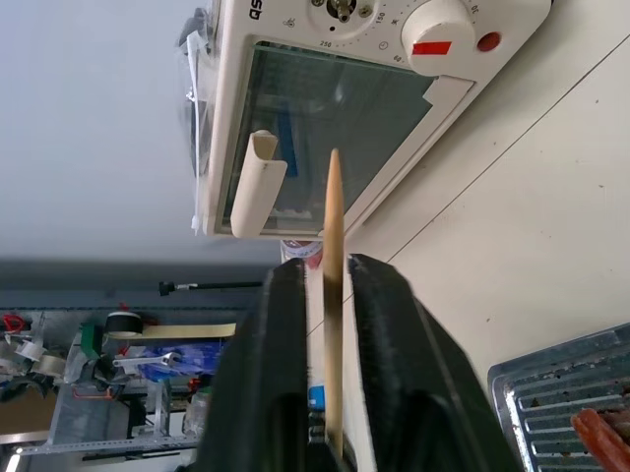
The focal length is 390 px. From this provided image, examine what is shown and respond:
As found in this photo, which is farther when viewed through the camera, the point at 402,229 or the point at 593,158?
the point at 402,229

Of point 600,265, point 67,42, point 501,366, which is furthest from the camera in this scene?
point 67,42

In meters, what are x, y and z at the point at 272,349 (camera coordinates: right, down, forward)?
(-0.006, 0.019, 0.064)

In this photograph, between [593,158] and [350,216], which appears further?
[350,216]

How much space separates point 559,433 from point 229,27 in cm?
28.5

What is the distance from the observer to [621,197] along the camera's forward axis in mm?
199

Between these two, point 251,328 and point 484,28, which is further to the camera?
point 484,28

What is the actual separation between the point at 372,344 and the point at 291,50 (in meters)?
0.200

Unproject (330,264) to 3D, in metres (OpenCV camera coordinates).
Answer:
(0.005, 0.007, 0.096)

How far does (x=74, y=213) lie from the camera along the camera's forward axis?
89.1cm

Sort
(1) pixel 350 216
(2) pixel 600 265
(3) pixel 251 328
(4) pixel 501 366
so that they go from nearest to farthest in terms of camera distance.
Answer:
(3) pixel 251 328 → (2) pixel 600 265 → (4) pixel 501 366 → (1) pixel 350 216

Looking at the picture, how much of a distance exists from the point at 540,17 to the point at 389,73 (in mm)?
88

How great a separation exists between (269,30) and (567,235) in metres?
0.208

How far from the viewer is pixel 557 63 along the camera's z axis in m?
0.242

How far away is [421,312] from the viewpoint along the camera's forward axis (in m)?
0.073

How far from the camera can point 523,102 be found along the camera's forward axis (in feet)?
0.880

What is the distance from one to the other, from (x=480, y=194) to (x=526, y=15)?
0.130 m

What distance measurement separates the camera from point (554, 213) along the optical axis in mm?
238

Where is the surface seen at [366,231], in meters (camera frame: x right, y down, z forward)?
(0.076, -0.007, 0.510)

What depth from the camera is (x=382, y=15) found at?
20.6 cm

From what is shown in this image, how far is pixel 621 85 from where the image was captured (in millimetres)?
204

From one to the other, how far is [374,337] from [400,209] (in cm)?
37.7

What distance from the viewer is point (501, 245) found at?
281 millimetres
